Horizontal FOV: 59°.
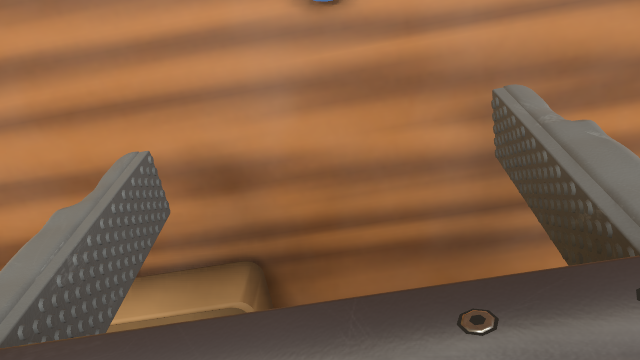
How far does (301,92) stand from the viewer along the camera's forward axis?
0.234 m

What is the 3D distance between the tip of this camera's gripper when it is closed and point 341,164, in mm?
63

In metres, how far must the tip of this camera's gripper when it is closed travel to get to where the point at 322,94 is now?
0.056

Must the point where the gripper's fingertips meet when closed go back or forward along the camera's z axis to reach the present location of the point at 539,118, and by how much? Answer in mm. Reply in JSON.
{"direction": "back", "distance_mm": 40}

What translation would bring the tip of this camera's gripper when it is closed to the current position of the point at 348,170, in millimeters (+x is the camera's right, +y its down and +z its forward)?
(12, 4, 64)

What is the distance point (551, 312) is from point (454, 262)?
8.15 inches

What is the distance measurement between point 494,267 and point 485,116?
0.252 feet

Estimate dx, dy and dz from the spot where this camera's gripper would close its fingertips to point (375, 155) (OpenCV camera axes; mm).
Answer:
(23, -2, 60)

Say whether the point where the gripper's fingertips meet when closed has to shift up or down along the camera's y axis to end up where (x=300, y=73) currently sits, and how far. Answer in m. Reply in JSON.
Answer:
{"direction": "up", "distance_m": 0.035}

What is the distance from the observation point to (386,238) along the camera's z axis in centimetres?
26.4

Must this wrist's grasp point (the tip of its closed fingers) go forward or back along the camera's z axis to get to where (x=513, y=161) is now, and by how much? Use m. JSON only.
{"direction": "back", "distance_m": 0.026}

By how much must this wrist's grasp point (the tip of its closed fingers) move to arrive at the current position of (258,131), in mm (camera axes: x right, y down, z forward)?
(-27, -12, 57)

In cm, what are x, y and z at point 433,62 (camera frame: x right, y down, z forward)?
(4.6, -4.7, 22.8)

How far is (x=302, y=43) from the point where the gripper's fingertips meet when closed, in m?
0.061

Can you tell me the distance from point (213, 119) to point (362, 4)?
0.078 metres

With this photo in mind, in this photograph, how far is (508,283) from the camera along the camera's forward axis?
2.85 inches

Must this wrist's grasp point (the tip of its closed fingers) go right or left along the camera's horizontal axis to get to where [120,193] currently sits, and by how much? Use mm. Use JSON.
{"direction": "left", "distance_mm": 57}

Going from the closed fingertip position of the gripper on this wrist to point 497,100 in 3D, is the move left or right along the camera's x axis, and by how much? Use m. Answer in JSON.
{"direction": "right", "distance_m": 0.052}

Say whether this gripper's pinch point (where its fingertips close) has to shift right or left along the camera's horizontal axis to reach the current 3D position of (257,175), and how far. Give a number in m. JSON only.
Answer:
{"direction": "left", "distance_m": 0.029}

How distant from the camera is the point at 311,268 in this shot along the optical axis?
272mm
